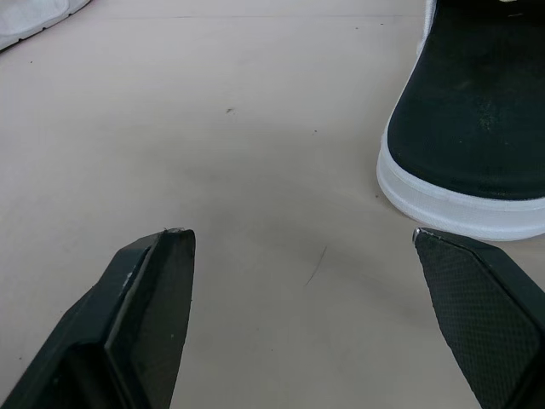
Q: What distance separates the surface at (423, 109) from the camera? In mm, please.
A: 142mm
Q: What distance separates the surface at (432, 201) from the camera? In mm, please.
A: 123mm
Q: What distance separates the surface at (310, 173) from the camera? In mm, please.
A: 156mm
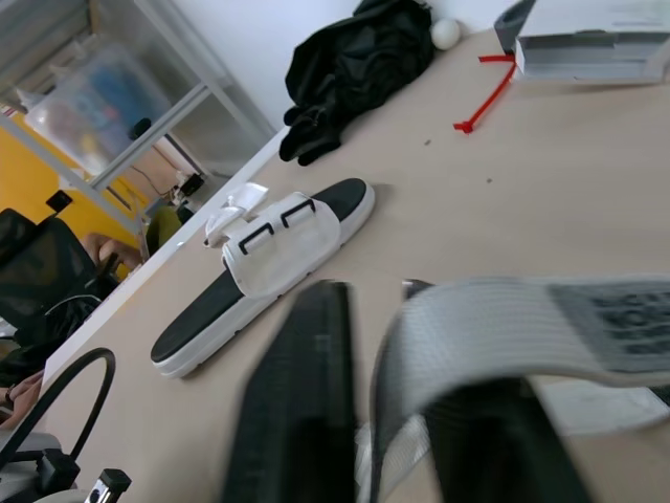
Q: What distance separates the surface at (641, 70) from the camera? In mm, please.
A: 276mm
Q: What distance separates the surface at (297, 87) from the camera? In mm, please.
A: 611mm
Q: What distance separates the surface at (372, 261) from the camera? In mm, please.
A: 326mm
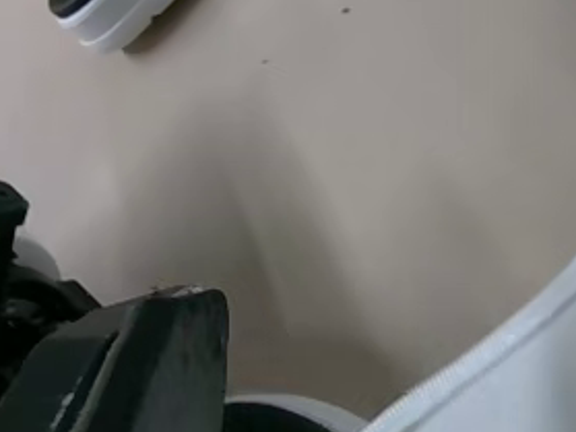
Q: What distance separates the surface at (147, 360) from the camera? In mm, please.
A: 76mm
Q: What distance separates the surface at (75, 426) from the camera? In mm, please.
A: 66mm
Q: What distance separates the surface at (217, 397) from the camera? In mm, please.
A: 92mm
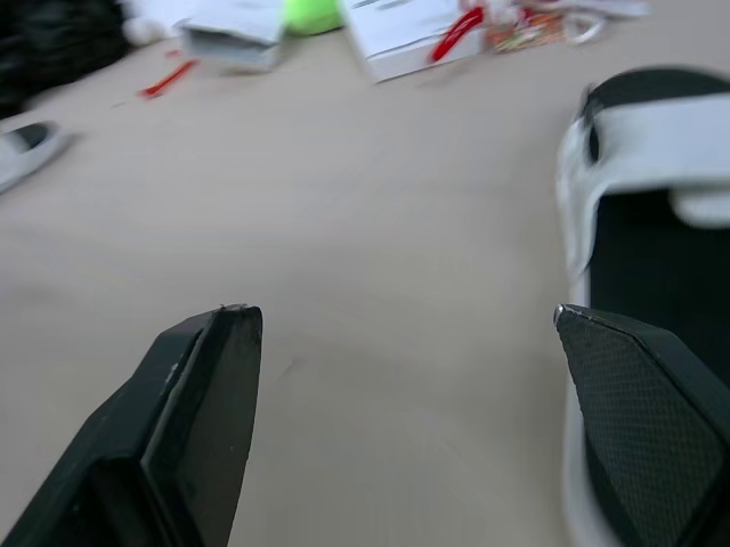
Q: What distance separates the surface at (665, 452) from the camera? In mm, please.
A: 64mm
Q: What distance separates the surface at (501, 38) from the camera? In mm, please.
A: 304mm
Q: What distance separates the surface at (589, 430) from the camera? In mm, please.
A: 88mm
